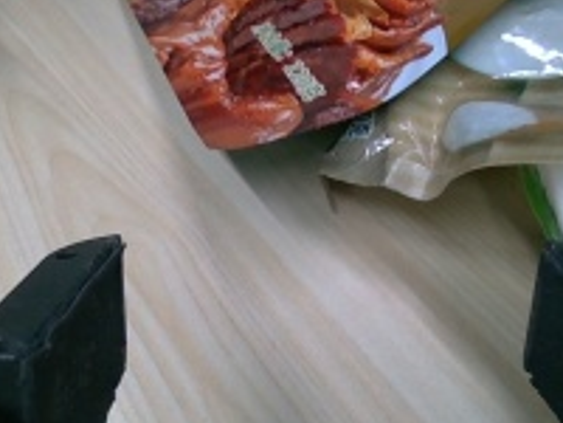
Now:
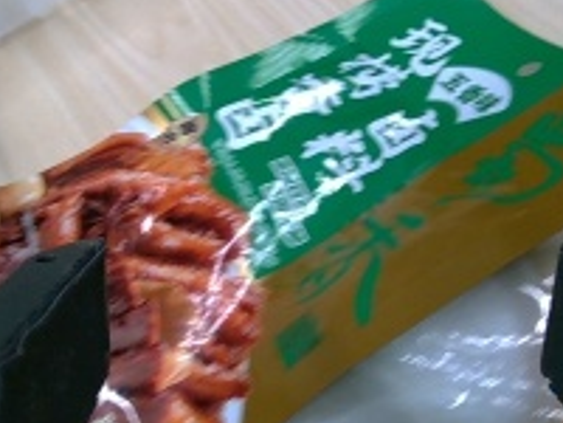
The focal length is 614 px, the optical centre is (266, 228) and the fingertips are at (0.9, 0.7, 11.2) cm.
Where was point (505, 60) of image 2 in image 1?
out of view
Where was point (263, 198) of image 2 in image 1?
out of view
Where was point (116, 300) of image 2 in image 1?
out of view
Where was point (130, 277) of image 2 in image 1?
out of view
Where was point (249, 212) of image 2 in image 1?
out of view
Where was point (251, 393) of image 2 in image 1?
[447, 19]
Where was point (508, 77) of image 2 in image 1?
out of view
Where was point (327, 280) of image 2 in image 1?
out of view
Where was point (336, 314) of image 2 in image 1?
out of view
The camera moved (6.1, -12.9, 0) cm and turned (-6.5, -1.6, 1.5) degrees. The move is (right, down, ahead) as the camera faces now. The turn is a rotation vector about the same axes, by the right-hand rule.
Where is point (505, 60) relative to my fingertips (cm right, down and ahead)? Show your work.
Match in image 1: out of view, so can't triangulate
Estimated depth ~ 22.3 cm
Right of the camera = (x - centre x) * depth / focal length = (505 - 266) * 22.3 / 614 = 8.7 cm
Down from the camera = (y - centre y) * depth / focal length = (60 - 228) * 22.3 / 614 = -6.1 cm
Offset = (right, down, depth) - fingertips = (8.7, -6.1, 22.3) - (0.9, 0.7, 11.2) = (7.8, -6.8, 11.1) cm
Between the fingers? no
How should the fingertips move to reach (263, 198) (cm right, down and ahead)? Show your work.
Match in image 1: out of view, so can't triangulate
Estimated depth ~ 21.9 cm
Right of the camera = (x - centre x) * depth / focal length = (263 - 266) * 21.9 / 614 = -0.1 cm
Down from the camera = (y - centre y) * depth / focal length = (198 - 228) * 21.9 / 614 = -1.1 cm
Offset = (right, down, depth) - fingertips = (-0.1, -1.1, 21.9) - (0.9, 0.7, 11.2) = (-1.0, -1.8, 10.7) cm
Between the fingers? no
